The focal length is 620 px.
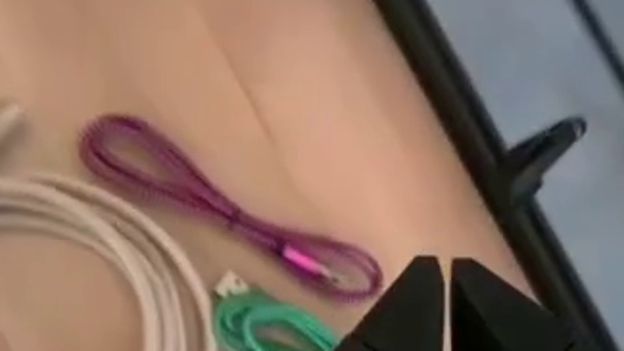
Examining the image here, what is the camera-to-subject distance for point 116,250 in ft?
0.923

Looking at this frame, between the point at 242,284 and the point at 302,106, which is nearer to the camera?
the point at 242,284

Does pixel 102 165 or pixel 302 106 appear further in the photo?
pixel 302 106

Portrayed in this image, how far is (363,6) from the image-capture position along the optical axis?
36.4 centimetres

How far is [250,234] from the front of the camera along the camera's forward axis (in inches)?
12.06

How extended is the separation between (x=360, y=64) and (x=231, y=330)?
0.161 m

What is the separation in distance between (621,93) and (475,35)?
19.32 inches

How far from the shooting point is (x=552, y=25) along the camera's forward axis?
1.618 m

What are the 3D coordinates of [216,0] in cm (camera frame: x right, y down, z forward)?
(-4.9, -9.1, 33.3)

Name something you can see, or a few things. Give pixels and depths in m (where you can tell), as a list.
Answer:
- pink cable (221, 210)
- black bar (419, 37): 0.356 m
- green cable (283, 338)

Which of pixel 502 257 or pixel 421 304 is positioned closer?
pixel 421 304

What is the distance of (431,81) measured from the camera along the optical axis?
0.358m

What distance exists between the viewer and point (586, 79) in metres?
1.610

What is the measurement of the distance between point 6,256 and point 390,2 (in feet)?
0.764

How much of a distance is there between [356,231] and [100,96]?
0.139 m

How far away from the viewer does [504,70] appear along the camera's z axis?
1515 millimetres

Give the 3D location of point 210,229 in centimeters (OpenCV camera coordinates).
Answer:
(-4.7, 2.5, 30.1)

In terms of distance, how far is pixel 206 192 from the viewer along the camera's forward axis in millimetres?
304
